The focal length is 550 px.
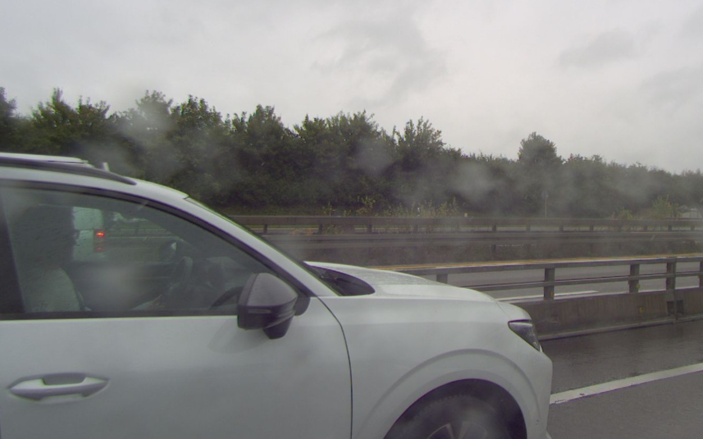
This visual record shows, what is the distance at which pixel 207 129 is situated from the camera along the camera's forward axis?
3710 centimetres

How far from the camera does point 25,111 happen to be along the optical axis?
3607cm

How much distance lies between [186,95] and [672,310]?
114ft

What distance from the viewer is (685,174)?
5959 cm

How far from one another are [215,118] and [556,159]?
3043 cm

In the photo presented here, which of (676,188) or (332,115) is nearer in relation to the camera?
(332,115)

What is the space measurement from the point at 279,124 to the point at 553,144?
27.0 meters

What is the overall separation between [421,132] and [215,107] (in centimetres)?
1613

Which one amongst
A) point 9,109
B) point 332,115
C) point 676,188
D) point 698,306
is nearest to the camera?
point 698,306

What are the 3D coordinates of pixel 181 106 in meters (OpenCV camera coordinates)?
(-11.42, -7.39, 38.50)

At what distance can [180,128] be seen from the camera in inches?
1460

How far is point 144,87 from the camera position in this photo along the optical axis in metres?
37.1

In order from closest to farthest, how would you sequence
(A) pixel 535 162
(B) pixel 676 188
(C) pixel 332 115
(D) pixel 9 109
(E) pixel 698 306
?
(E) pixel 698 306, (D) pixel 9 109, (C) pixel 332 115, (A) pixel 535 162, (B) pixel 676 188

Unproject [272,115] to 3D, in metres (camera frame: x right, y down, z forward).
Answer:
(-5.56, -7.13, 39.77)

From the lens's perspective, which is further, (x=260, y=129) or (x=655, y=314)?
(x=260, y=129)

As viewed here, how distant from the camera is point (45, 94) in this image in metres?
34.0

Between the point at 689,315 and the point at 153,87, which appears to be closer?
the point at 689,315

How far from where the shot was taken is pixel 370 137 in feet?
135

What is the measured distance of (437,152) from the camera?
44166mm

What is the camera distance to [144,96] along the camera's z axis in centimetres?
3673

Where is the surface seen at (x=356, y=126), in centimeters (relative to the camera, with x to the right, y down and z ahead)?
(40, -674, 4115)

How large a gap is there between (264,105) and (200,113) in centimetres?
481

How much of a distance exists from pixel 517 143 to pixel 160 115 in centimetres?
3141
